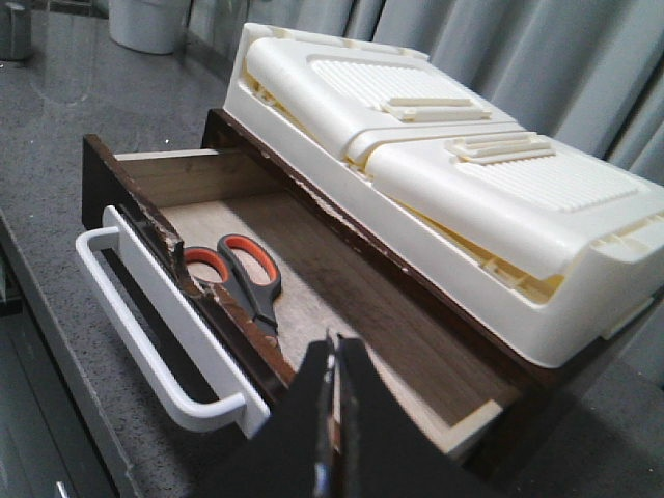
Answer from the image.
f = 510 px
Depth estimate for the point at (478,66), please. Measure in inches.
About 34.0 inches
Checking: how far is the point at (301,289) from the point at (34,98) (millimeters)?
About 675 millimeters
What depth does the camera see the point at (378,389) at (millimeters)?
About 89 millimeters
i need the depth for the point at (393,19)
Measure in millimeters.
About 925 millimeters
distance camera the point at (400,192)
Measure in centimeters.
About 31.8 centimeters
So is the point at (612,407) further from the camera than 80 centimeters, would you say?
Nope
